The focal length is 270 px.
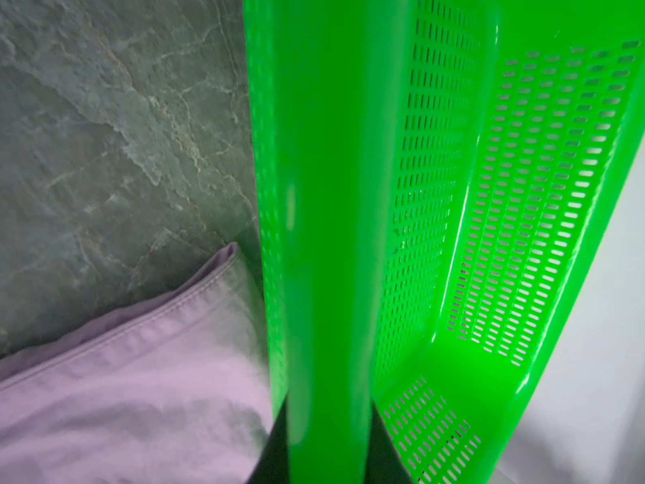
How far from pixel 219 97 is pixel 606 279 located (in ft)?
1.145

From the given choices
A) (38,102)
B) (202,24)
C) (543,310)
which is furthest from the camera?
(543,310)

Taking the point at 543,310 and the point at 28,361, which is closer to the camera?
the point at 28,361

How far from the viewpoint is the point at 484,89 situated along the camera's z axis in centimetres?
19.3

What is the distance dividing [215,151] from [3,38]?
8.2 centimetres

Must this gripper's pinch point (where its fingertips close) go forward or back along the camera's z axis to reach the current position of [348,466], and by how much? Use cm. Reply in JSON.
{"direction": "back", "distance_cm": 4.3}

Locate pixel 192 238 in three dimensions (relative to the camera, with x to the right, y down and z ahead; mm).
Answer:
(-73, -2, 150)

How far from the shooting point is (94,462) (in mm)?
128

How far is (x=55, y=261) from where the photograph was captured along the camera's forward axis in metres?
0.118

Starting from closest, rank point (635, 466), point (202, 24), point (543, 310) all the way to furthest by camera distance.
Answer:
point (202, 24) < point (543, 310) < point (635, 466)

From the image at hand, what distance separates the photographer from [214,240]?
0.518 ft

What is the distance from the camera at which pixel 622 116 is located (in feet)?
0.503

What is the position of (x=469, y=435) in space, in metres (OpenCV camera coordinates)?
(0.106, 0.130, 0.198)

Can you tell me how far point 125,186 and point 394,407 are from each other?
0.729 ft

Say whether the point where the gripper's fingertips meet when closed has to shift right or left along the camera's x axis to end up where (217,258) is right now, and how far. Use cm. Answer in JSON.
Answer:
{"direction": "left", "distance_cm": 6.1}

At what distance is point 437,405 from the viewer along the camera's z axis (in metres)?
0.215

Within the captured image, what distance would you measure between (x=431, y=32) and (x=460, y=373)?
237 mm

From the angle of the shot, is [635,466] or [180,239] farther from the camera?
[635,466]

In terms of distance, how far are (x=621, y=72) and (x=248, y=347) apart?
0.257m

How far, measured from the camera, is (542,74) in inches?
6.84

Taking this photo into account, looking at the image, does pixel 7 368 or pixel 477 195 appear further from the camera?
pixel 477 195

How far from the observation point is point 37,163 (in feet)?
0.358

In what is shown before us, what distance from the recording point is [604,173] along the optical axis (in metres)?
0.164

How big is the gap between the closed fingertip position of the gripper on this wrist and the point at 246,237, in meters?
0.101

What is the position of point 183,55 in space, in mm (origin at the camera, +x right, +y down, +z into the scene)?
(-69, -86, 131)

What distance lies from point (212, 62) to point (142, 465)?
0.201 metres

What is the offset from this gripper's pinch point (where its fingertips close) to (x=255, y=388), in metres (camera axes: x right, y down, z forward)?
(-0.042, 0.040, 0.081)
